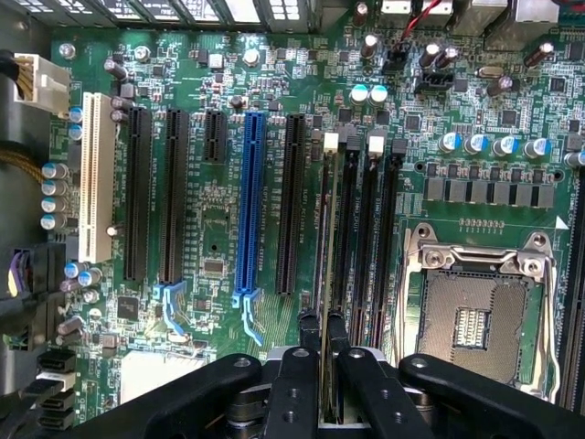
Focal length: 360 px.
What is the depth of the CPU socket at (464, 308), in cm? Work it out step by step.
True size ≈ 7.9 cm
Opposite edges: (396, 304), (553, 315)
Size in pixels = √((553 - 396)² + (315 - 304)²) = 157 px
Distance = focal length × true size / size in pixels = 360 × 7.9 / 157 = 18.1 cm
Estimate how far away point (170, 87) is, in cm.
18.8
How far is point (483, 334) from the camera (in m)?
0.180
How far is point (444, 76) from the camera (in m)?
0.168
